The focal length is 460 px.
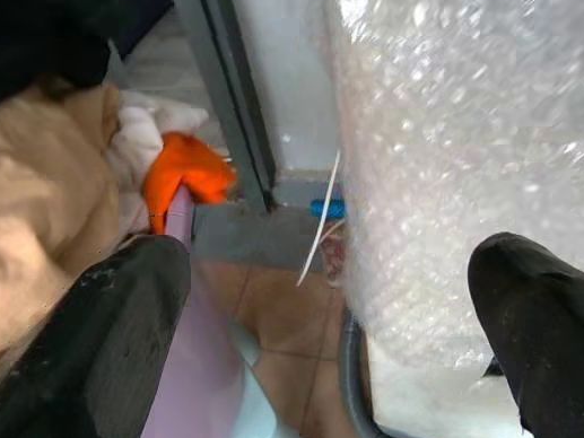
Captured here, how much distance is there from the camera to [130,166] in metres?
0.363

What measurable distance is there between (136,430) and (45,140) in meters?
0.261

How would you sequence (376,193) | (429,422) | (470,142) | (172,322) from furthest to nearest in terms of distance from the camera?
1. (429,422)
2. (376,193)
3. (470,142)
4. (172,322)

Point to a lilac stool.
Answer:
[199,383]

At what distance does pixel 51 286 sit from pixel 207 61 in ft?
2.451

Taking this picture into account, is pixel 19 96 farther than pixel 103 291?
Yes

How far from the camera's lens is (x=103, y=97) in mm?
375

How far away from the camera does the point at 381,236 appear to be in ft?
0.834

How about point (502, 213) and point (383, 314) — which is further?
point (383, 314)

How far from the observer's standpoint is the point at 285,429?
2.078 feet

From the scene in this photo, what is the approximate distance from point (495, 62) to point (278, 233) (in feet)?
3.082

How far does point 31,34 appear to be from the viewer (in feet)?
0.988

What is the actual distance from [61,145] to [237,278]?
0.773 meters

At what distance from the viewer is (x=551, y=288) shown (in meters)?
0.072

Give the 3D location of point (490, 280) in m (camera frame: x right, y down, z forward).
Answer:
(0.041, 0.013, 0.093)

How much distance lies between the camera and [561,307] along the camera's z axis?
0.068 meters

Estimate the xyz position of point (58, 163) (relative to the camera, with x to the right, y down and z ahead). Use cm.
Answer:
(-13.7, -3.3, 27.8)

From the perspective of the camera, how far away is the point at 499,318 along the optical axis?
0.088 m
